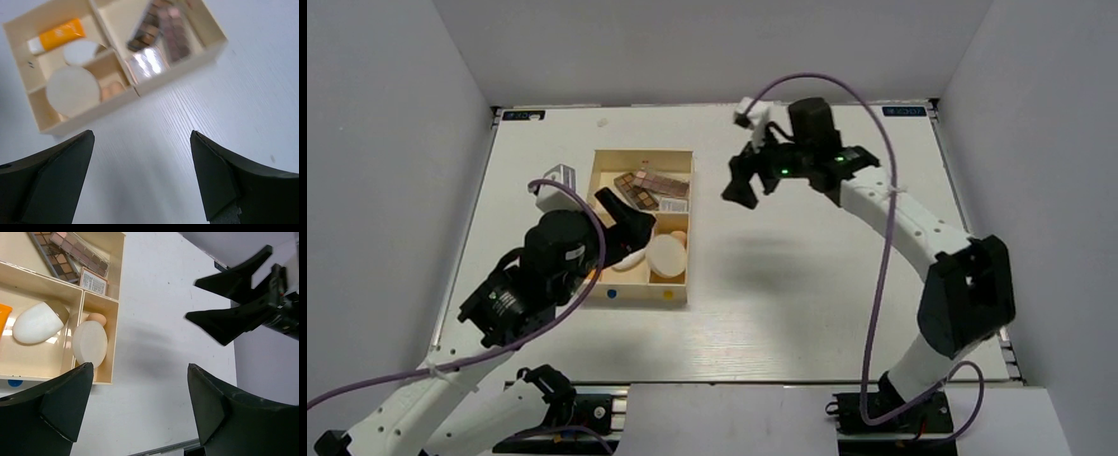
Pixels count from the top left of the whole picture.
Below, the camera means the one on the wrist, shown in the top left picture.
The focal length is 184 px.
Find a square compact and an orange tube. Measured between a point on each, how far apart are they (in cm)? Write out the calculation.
Square compact: at (146, 63), depth: about 34.1 cm
Orange tube: at (58, 33), depth: about 37.3 cm
Difference across the image: about 19.6 cm
Depth difference = 37.3 - 34.1 = 3.2 cm
Straight-line distance = sqrt(difference across the image^2 + depth difference^2) = sqrt(19.6^2 + 3.2^2) = 19.9 cm
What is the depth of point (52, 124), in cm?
32.5
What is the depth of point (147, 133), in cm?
34.3
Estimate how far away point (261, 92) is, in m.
0.34
